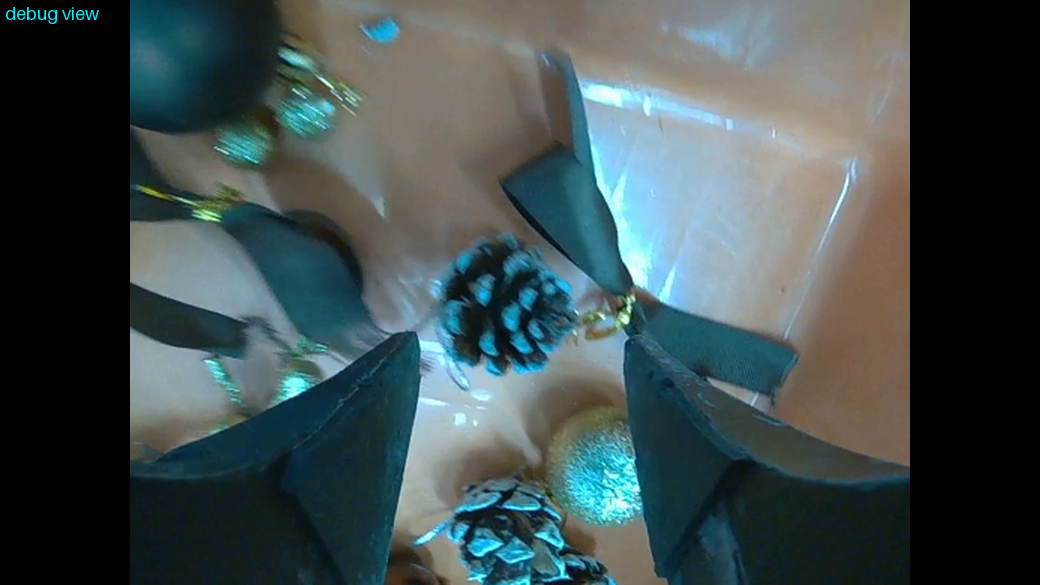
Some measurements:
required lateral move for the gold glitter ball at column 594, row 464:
Right
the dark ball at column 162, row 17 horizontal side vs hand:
Left
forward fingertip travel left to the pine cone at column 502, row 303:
1.1 centimetres
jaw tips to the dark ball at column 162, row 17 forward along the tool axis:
2.9 centimetres
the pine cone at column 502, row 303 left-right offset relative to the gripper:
0.4 centimetres left
